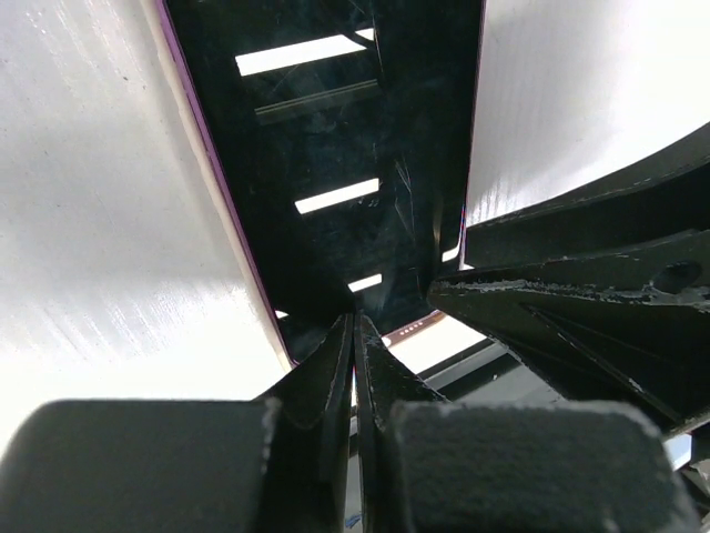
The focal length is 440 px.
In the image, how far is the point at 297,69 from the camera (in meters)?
0.096

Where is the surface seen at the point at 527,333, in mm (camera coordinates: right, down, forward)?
(53, 19, 136)

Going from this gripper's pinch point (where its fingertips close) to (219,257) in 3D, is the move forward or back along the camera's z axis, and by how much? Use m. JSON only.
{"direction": "back", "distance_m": 0.023}

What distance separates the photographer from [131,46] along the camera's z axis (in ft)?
0.294

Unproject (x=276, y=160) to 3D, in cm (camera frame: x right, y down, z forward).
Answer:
(-2.0, -2.8, 10.6)

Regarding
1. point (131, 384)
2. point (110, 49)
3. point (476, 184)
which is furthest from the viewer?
point (476, 184)

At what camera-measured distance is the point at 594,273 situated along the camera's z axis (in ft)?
0.365

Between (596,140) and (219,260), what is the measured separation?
15.5 cm

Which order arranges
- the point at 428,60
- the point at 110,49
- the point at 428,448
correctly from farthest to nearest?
the point at 428,60, the point at 110,49, the point at 428,448

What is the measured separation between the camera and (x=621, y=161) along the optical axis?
19.2cm

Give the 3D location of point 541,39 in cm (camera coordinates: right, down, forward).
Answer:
(5.9, -7.4, 13.7)

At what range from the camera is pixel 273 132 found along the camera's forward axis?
10.2 centimetres

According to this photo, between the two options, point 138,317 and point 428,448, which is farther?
point 138,317

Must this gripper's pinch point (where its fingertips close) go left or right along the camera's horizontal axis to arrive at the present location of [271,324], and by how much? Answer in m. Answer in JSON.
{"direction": "left", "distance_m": 0.028}

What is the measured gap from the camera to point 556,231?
142mm

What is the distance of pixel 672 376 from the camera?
0.382ft

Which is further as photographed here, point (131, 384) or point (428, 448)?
point (131, 384)

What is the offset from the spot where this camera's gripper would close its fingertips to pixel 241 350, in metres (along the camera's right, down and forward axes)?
(-0.038, 0.009, 0.000)

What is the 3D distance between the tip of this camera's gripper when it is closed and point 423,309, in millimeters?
36

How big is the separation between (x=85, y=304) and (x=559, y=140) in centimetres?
16.9

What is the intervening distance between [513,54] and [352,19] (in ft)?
0.214

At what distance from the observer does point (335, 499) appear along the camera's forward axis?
6.6cm

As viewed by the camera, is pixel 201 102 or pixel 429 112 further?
pixel 429 112

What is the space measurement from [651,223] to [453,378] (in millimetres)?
135

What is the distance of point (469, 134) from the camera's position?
13.6 cm

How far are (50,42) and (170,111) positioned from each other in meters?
0.024

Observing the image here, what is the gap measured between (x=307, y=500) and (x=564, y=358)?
10.7 centimetres
